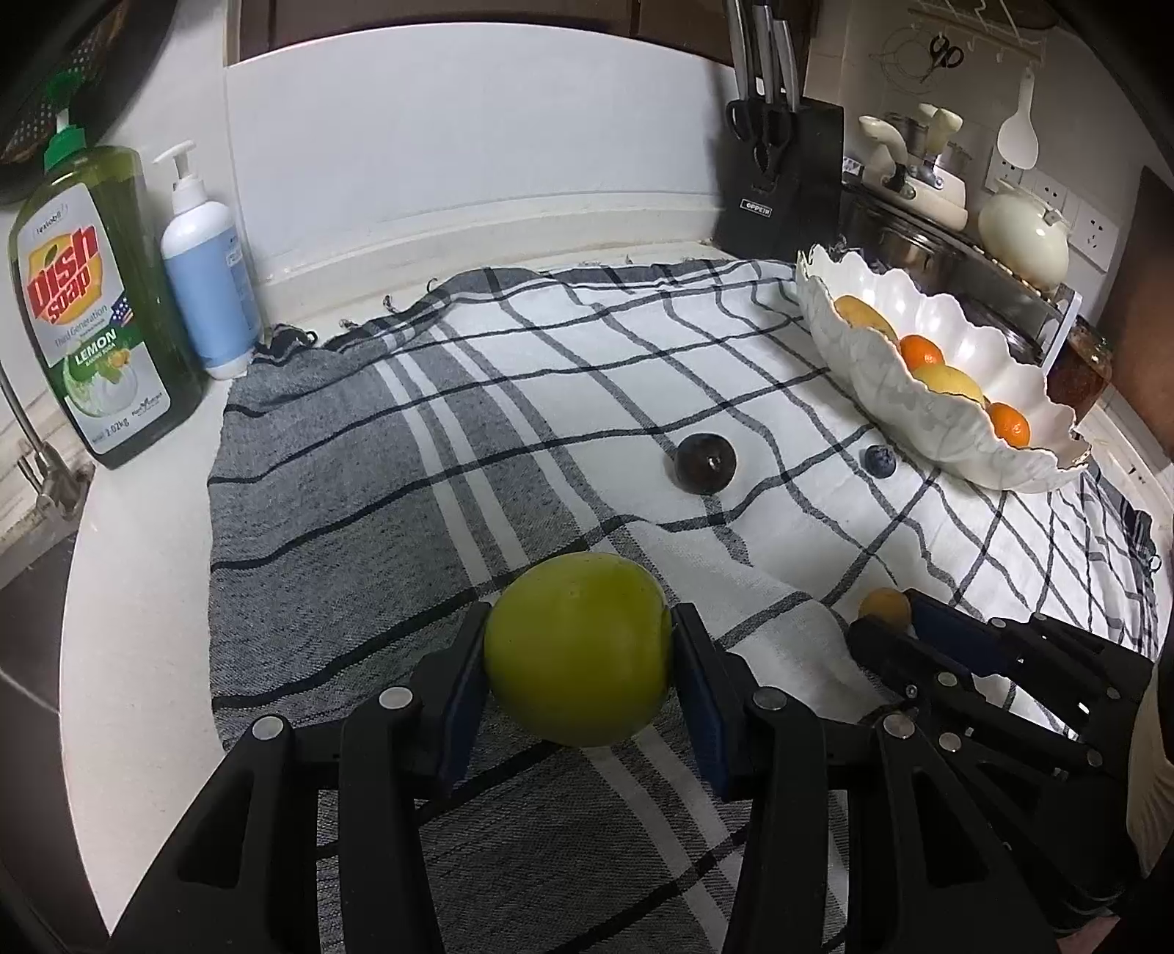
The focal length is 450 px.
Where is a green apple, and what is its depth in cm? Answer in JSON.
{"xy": [577, 637], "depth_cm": 8.7}
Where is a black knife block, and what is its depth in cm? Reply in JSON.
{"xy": [776, 216], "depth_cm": 39.6}
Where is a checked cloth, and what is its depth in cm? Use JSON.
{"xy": [499, 425], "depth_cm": 22.7}
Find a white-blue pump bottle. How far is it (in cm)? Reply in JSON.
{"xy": [218, 299], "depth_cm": 21.3}
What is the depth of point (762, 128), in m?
0.325
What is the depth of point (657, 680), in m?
0.090
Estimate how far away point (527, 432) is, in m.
0.225
